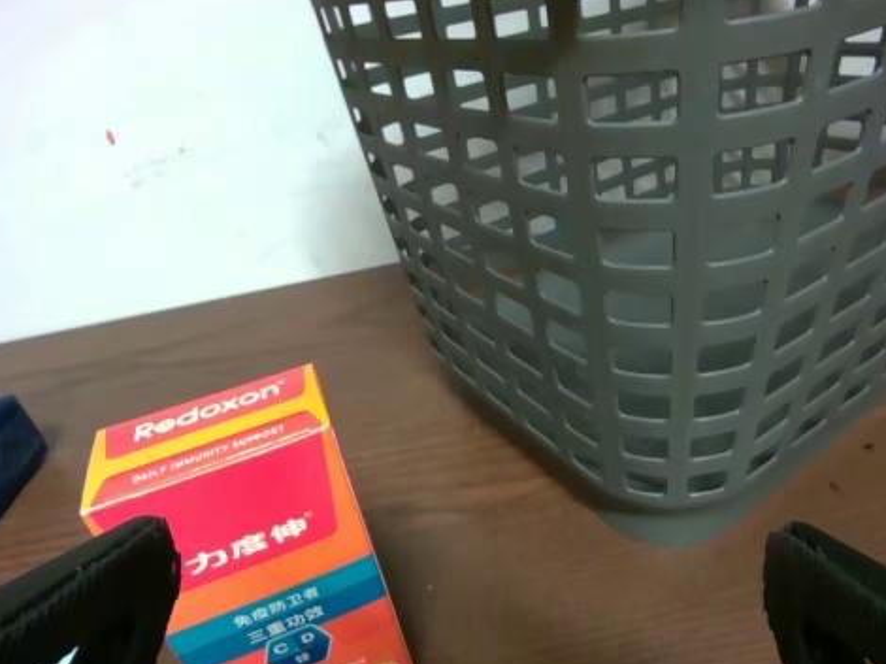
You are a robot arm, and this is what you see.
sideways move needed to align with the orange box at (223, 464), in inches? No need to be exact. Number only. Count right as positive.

-3

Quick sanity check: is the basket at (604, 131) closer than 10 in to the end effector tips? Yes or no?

yes

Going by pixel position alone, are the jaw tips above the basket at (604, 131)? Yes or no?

no

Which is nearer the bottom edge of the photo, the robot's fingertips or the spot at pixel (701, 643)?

the spot at pixel (701, 643)

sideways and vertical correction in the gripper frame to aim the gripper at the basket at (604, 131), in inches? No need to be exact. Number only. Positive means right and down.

(1, -2)

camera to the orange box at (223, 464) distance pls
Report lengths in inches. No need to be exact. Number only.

7

